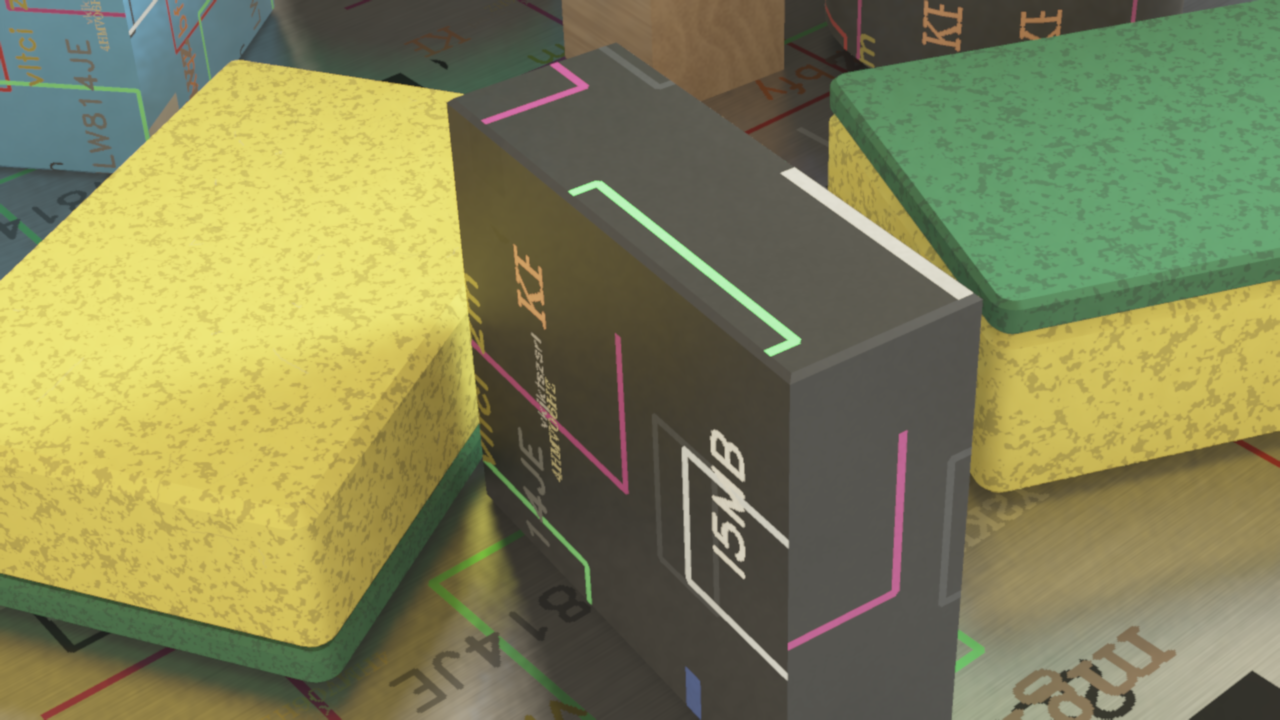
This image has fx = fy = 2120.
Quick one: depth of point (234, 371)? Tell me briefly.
It's about 0.307 metres away.
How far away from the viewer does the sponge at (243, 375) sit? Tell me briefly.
I'd estimate 0.306 metres.
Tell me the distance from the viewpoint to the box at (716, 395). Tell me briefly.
The depth is 0.251 metres.
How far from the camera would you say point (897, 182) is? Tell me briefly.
It's roughly 0.335 metres from the lens.
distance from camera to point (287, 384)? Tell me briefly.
0.304 metres, roughly.
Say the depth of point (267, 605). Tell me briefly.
Approximately 0.292 metres.
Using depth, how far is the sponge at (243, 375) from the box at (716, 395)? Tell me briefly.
It's about 0.086 metres.
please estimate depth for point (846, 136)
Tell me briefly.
Looks like 0.357 metres.
